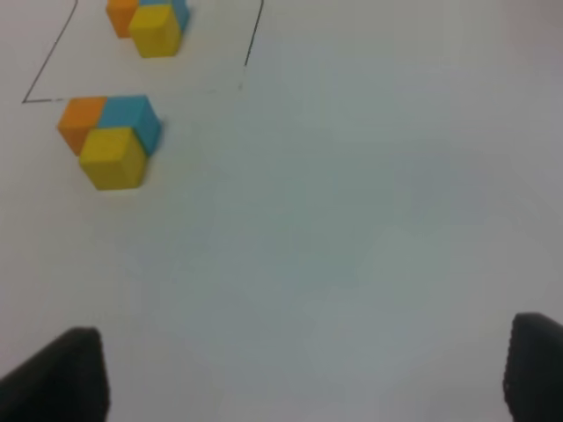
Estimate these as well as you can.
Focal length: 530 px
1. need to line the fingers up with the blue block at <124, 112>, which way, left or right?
Left
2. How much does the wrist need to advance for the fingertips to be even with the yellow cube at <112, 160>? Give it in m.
0.329m
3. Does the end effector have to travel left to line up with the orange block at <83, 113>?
Yes
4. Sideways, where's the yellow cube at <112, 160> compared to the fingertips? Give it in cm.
Left: 14.3cm
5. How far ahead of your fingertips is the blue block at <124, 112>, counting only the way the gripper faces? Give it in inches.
14.7in
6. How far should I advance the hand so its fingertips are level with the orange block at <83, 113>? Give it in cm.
38.6cm
